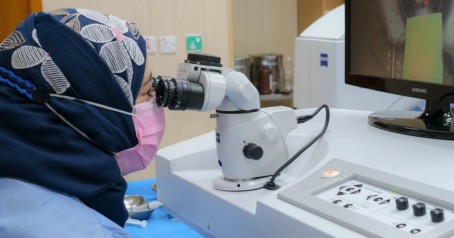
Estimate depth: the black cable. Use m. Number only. 1.27
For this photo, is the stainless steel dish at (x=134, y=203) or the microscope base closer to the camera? microscope base
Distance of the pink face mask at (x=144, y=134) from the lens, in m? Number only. 1.19
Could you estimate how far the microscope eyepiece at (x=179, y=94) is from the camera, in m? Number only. 1.14
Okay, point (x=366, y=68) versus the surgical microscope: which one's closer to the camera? surgical microscope
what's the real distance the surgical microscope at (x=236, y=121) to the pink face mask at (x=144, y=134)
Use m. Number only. 0.16
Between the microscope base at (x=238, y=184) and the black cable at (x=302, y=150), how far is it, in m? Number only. 0.14
